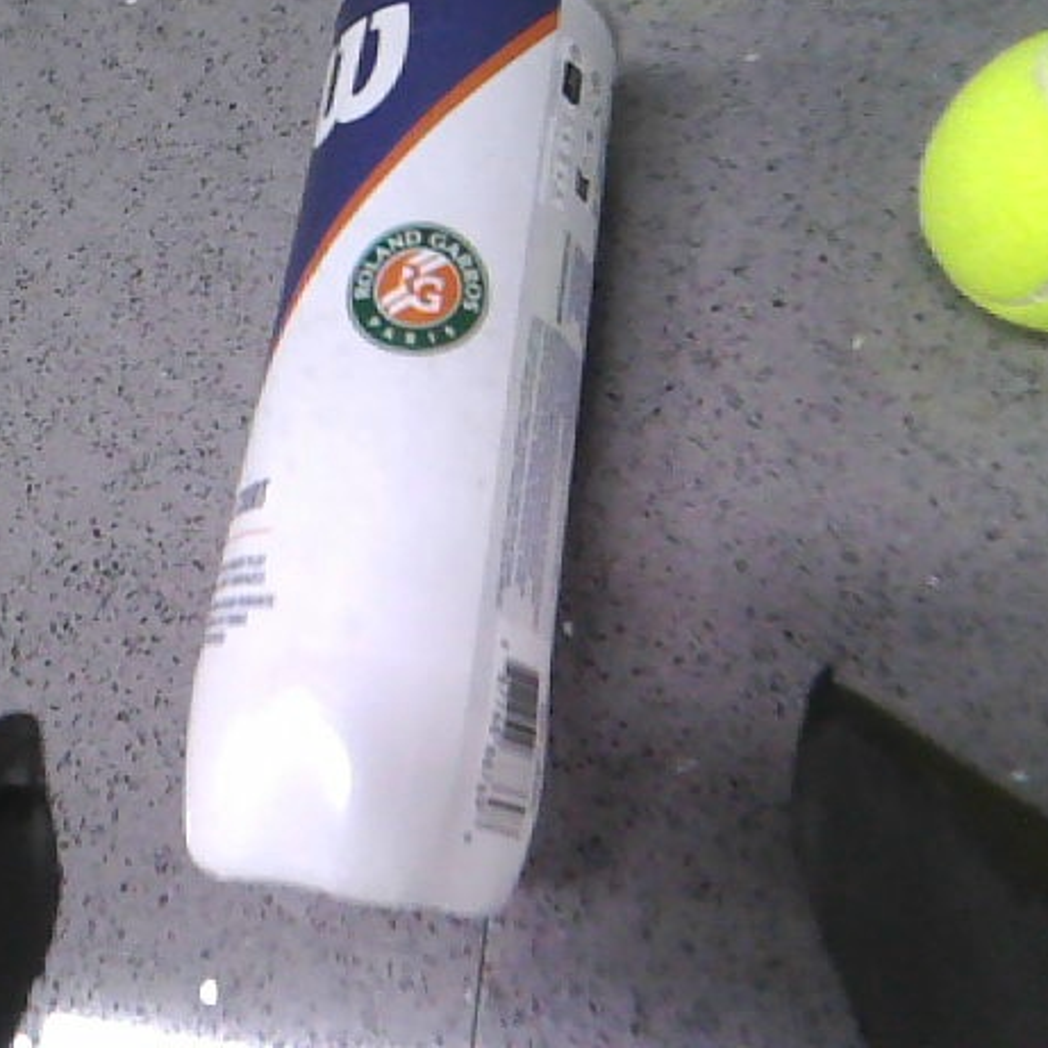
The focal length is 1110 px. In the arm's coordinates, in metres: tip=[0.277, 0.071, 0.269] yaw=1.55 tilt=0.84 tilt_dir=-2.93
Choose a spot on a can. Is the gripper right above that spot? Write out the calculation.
Can: pixel (371, 696)
Going straight down, the gripper lands at: (589, 899)
Offset right in the image ≈ -0.027 m
Offset up in the image ≈ 0.027 m
Image right, in the arm's axes = (cos(yaw), sin(yaw)) = (cos(1.55), sin(1.55)) = (0.021, 1.000)
Image up, in the arm's axes = (-sin(yaw), cos(yaw)) = (-1.000, 0.021)
Move = offset right × image right + offset up × image up = -0.027 × (0.021, 1.000) + 0.027 × (-1.000, 0.021) = (-0.028, -0.026) m
New position = tip + move = (0.277, 0.071) + (-0.028, -0.026) = (0.249, 0.045) m
Distance to move = √((-0.028)² + (-0.026)²) = 0.038 m
Lined up (within 0.02 m)? 0.038 ≥ 0.02, so no
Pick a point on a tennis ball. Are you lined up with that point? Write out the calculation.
Tennis ball: pixel (1028, 173)
Going straight down, the gripper lands at: (589, 899)
Offset right in the image ≈ 0.106 m
Offset up in the image ≈ 0.127 m
Image right, in the arm's axes = (cos(yaw), sin(yaw)) = (cos(1.55), sin(1.55)) = (0.021, 1.000)
Image up, in the arm's axes = (-sin(yaw), cos(yaw)) = (-1.000, 0.021)
Move = offset right × image right + offset up × image up = 0.106 × (0.021, 1.000) + 0.127 × (-1.000, 0.021) = (-0.125, 0.109) m
New position = tip + move = (0.277, 0.071) + (-0.125, 0.109) = (0.152, 0.180) m
Distance to move = √((-0.125)² + 0.109²) = 0.166 m
Lined up (within 0.02 m)? 0.166 ≥ 0.02, so no
